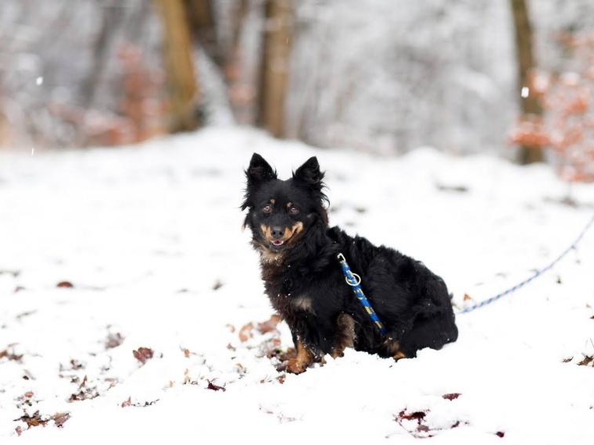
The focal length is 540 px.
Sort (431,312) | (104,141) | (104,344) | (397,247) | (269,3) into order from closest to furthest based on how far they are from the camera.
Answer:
(431,312), (104,344), (397,247), (269,3), (104,141)

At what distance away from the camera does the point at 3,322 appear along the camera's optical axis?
5.28 m

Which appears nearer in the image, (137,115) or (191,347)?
(191,347)

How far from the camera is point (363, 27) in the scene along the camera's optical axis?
2331 centimetres

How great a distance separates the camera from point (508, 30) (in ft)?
74.4

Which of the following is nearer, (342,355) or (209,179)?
(342,355)

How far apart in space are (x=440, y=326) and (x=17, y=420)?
311 cm

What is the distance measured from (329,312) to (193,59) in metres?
12.4

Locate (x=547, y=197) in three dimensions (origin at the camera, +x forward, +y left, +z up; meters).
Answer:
(9.68, -4.48, 0.45)

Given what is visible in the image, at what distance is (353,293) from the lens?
13.7 ft

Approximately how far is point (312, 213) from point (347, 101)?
74.3ft

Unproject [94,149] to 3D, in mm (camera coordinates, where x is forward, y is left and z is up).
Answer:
(14628, 5539, 1995)

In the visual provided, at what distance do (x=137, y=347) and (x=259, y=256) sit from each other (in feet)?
4.64

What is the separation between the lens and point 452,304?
5314 mm

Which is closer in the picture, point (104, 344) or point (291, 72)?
point (104, 344)

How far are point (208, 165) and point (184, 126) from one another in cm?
270

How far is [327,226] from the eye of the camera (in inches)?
176

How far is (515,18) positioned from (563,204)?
532 centimetres

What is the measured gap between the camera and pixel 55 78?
27.0m

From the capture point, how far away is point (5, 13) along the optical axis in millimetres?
23827

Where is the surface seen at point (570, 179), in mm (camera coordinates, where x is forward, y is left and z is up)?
(9184, -4650, 723)

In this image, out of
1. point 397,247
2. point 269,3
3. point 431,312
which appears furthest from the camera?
point 269,3

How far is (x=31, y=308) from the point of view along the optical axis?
558 centimetres
